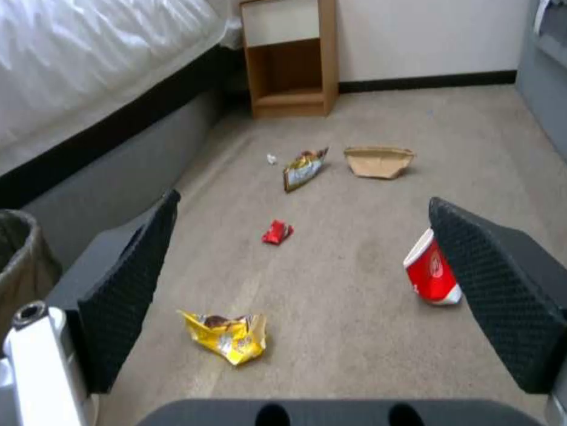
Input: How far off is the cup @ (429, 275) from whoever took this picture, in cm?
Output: 53.4 centimetres
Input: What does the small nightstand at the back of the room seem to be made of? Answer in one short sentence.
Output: It seems to be made of wood or a wood-look board.
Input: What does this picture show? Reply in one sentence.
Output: A gripper's view of a carpeted bedroom floor scattered with litter, with a bed on the left and a small nightstand in the background.
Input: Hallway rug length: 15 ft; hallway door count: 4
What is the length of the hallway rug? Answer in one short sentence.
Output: The hallway rug is 15 ft long.
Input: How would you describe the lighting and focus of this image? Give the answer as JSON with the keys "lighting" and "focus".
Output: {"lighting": "bright indoor light", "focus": "slightly soft"}
